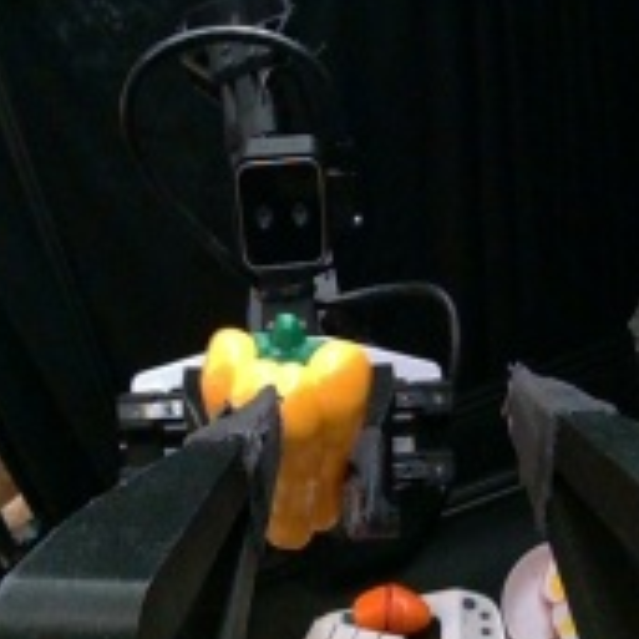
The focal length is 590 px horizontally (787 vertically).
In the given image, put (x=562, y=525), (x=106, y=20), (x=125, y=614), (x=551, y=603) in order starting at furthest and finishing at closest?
(x=106, y=20) → (x=551, y=603) → (x=562, y=525) → (x=125, y=614)

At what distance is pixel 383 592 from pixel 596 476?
466 millimetres

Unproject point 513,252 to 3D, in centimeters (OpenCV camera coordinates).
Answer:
(26.5, -6.9, 78.4)

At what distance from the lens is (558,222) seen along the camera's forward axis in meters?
0.772

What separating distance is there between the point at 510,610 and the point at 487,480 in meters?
0.176

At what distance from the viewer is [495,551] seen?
23.62 inches

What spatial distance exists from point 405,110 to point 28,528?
2.280ft

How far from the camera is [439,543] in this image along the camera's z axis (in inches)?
25.34

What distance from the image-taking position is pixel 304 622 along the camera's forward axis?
62.8cm

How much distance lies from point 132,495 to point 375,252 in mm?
709

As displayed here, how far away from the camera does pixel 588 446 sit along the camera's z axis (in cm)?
10.1

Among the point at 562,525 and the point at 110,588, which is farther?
the point at 562,525

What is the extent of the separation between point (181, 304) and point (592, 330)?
0.575 m

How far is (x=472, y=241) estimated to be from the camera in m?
0.782

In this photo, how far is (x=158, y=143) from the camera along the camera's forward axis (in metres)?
0.754

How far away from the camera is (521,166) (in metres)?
0.756

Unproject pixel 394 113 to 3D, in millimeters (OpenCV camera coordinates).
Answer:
(96, -196, 748)

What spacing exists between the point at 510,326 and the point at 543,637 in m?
0.382

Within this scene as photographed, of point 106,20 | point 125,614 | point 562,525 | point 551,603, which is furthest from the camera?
point 106,20

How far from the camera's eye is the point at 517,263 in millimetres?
788

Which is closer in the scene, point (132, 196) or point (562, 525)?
point (562, 525)

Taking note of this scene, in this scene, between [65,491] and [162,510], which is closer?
[162,510]

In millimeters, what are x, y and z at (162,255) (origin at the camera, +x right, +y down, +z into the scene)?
(-206, -63, 798)
